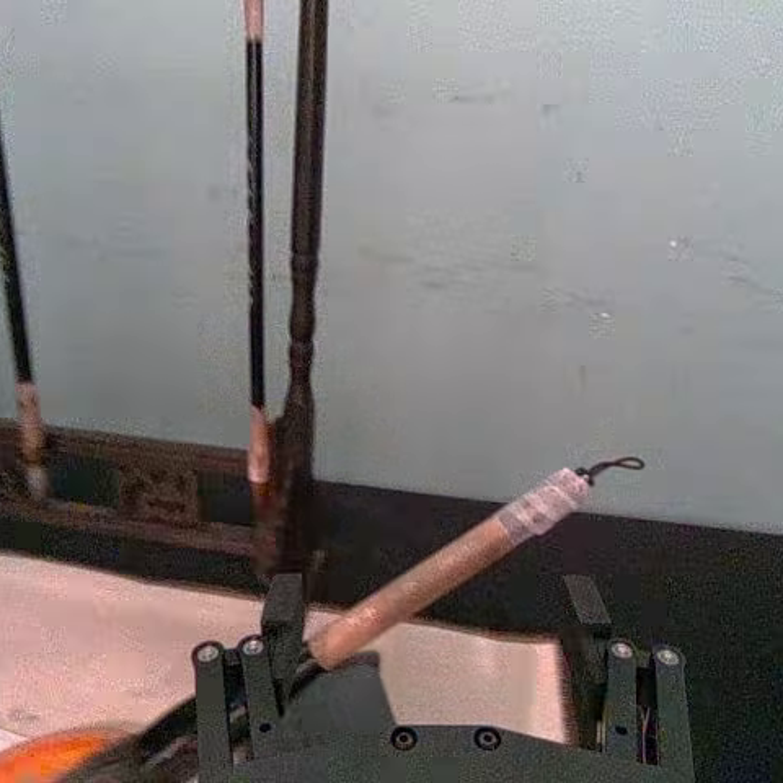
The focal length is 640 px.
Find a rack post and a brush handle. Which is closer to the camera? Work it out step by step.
Rack post: at (305, 294), depth ≈ 29.1 cm
Brush handle: at (439, 576), depth ≈ 22.8 cm
Compare the depths: 22.8 < 29.1
Closer to the camera: brush handle
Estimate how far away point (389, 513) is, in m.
0.482
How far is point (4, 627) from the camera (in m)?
0.348
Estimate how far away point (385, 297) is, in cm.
46.8
